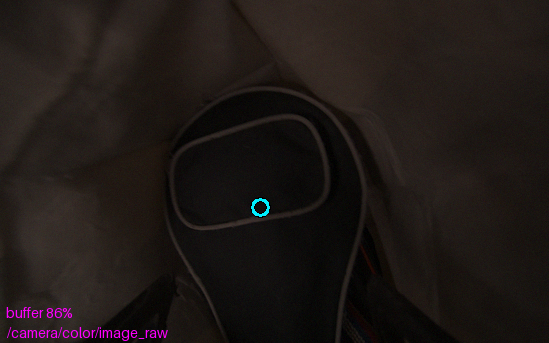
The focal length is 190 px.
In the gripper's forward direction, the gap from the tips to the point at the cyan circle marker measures 8 centimeters.
